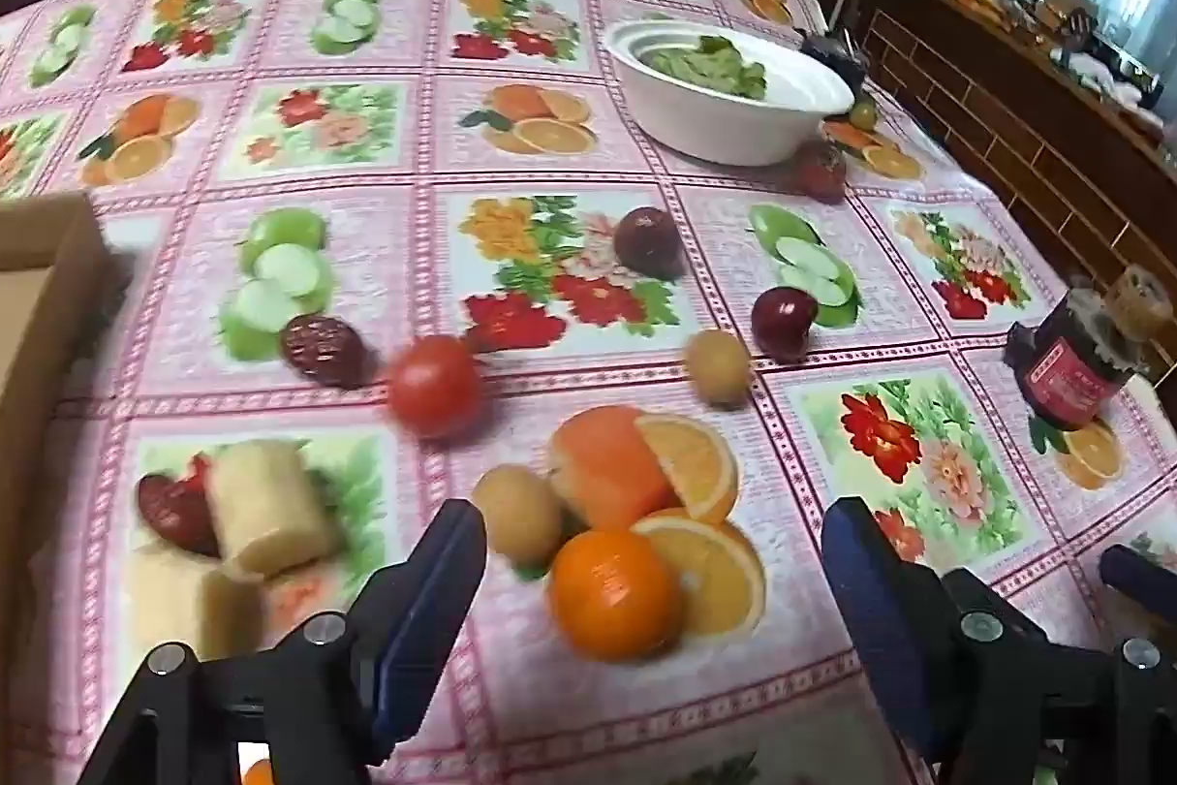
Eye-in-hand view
- In a camera coordinate system whose z axis points into the scene, would the small yellow-brown fruit at (717, 361) sit at a lower z than the orange at (614, 597)?
A. yes B. no
- B
- Should the photographer's focus distance for the small yellow-brown fruit at (717, 361) be set nearer or farther compared with that for the orange at (614, 597)?
A. nearer B. farther
- B
